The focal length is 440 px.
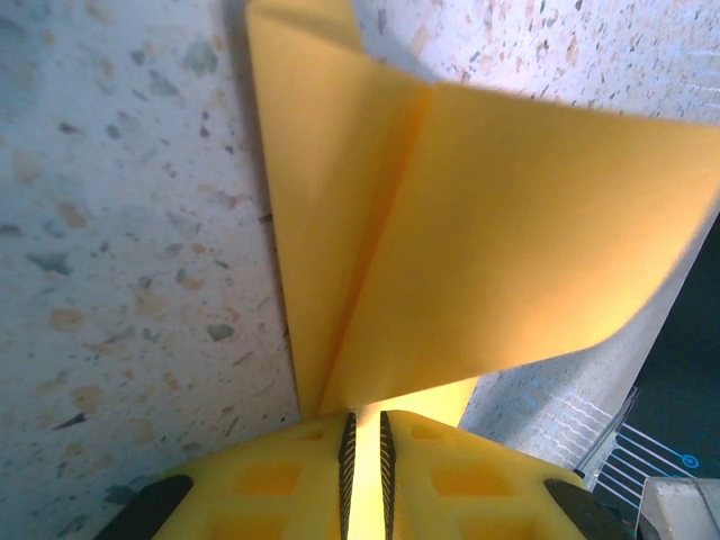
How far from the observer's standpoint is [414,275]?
82mm

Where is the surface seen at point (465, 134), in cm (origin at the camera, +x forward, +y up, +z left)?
(7.2, 2.2, -1.7)

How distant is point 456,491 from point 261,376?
0.114 feet

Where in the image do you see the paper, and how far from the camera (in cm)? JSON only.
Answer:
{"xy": [450, 225], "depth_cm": 8.0}

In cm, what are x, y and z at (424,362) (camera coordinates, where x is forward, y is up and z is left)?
(9.5, -2.0, -1.4)

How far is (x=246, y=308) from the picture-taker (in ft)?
0.21

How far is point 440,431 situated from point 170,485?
0.04m

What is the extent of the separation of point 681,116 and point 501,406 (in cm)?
15.2

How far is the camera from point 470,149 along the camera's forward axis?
74mm

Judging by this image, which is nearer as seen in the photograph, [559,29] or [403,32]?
[403,32]

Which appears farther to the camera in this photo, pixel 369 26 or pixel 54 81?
pixel 369 26

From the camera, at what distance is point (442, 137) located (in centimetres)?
7.1

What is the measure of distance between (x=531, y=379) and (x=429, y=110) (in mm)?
154

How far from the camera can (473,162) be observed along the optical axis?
0.247 ft

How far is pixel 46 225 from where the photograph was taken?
0.138ft

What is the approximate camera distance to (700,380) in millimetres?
539

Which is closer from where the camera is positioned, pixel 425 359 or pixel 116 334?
pixel 116 334

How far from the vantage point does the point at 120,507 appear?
6.2 centimetres
